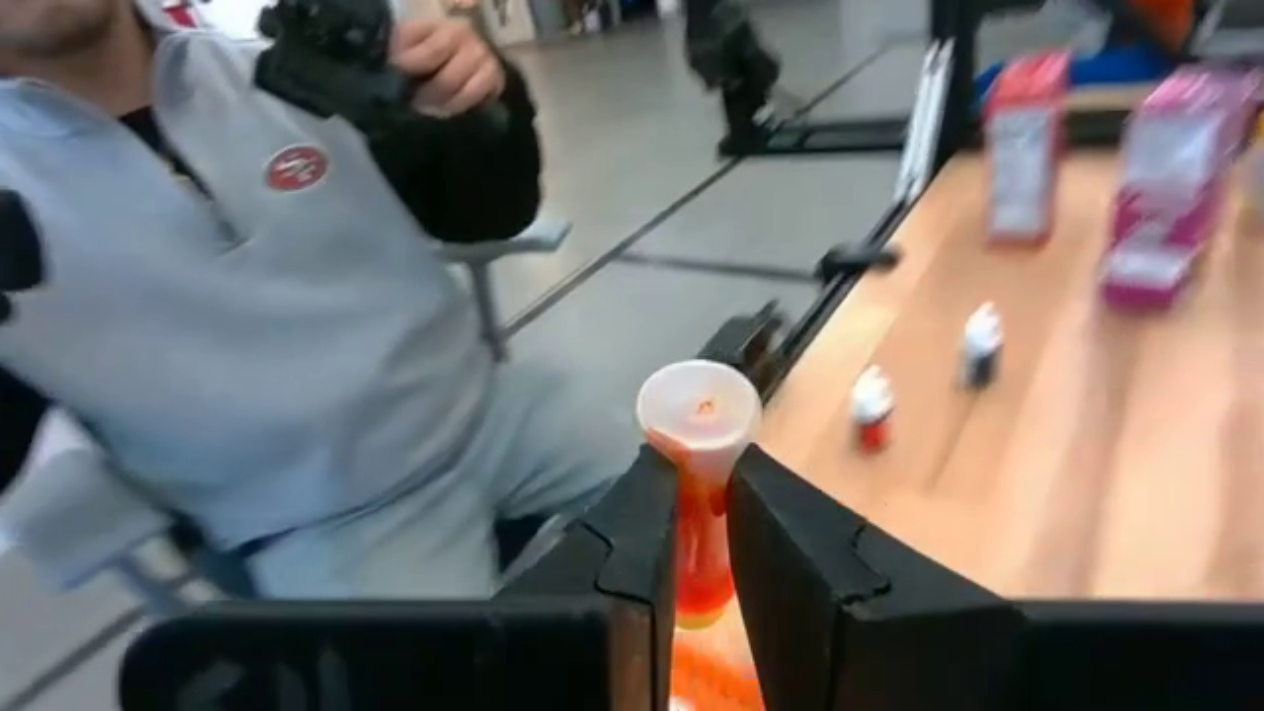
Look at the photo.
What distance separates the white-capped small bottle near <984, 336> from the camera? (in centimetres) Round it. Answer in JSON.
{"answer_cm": 36}

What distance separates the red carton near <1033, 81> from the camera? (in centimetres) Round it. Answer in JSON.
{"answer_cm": 43}

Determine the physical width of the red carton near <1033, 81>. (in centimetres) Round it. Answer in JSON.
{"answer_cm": 5}

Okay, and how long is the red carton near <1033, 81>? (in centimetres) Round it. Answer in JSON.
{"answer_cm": 13}

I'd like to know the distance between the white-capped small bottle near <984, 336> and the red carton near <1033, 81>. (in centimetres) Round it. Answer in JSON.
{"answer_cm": 20}

